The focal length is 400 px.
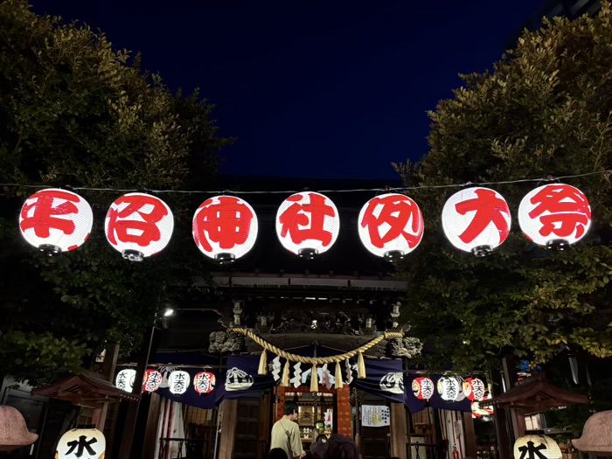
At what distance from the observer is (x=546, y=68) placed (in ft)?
22.8

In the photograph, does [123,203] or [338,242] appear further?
[338,242]

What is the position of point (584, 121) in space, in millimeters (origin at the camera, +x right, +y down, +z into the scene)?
(4400, -1713, 6352)

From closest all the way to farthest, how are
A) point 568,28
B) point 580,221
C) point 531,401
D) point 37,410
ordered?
point 580,221, point 531,401, point 568,28, point 37,410

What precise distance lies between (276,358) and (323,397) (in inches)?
258

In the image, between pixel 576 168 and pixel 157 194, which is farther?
pixel 157 194

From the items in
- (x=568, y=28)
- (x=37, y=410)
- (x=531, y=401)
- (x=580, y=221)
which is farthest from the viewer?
(x=37, y=410)

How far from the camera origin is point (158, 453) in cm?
1277

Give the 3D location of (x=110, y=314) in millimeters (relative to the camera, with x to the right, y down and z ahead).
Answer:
(-3578, 1553, 7359)

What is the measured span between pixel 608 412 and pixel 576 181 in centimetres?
330

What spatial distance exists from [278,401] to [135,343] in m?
6.85

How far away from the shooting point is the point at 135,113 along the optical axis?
759 cm

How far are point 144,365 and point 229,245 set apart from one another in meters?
6.57

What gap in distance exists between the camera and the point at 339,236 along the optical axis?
1299 centimetres

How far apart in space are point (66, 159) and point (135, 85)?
2362 mm

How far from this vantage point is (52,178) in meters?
6.43

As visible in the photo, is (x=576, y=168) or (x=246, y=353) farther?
(x=246, y=353)

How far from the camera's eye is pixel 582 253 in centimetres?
593

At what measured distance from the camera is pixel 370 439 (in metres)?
12.8

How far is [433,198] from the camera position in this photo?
767 cm

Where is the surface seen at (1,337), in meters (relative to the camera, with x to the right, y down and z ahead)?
(-4.63, 1.65, 6.11)

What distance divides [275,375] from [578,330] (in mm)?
6851

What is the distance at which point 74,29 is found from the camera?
7492 millimetres
